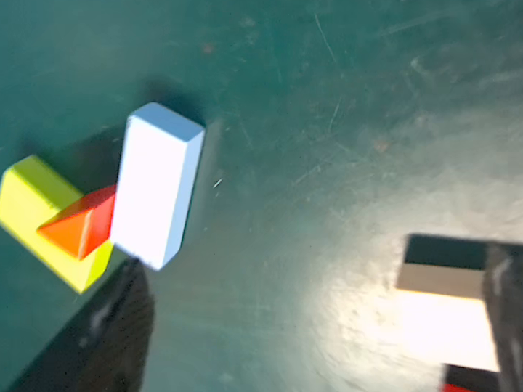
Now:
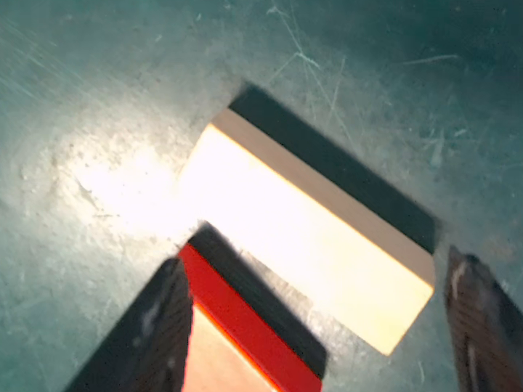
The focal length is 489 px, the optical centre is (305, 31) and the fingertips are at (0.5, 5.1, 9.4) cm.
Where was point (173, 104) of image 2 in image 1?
[366, 282]
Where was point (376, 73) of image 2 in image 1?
[484, 171]
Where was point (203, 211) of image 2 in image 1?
[436, 355]
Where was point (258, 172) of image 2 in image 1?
[449, 301]
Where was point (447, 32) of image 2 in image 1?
[510, 111]
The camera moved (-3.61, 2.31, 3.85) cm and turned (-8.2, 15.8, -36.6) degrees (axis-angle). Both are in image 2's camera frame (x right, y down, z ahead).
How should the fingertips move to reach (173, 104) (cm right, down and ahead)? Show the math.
Same point in image 1: (366, 282)
Lens distortion: small, but non-square pixels can throw off triangulation
Depth by eye ~ 15.7 cm
Right of the camera = (x - centre x) * depth / focal length = (173 - 305) * 15.7 / 489 = -4.2 cm
Down from the camera = (y - centre y) * depth / focal length = (104 - 31) * 15.7 / 489 = 2.3 cm
From the fingertips = (right, down, depth) - fingertips = (-4.2, 2.3, 15.7) - (0.5, 5.1, 9.4) = (-4.7, -2.8, 6.3) cm
Between the fingers? no
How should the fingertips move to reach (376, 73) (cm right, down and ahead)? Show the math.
Same point in image 1: (484, 171)
Lens distortion: small
Without the rotation = (484, 171) rotated by (8.2, -15.8, 36.6) degrees = (259, 131)
Shift in x = 259 - 376 = -117 px
Pixels from centre = 259 - 305 = -46 px
Depth = (focal length * move right - pixels from centre * move ahead) / shift = (489 * (-3.61) - (-46) * 3.85) / (-117) = (-1765.29 - (-177.1)) / (-117) = -1588.19 / (-117) = 13.6 cm
Right of the camera = (x - centre x) * depth / focal length = (376 - 305) * 13.6 / 489 = 2.0 cm
Down from the camera = (y - centre y) * depth / focal length = (73 - 31) * 13.6 / 489 = 1.2 cm
From the fingertips = (right, down, depth) - fingertips = (2.0, 1.2, 13.6) - (0.5, 5.1, 9.4) = (1.5, -3.9, 4.2) cm
Between the fingers? no
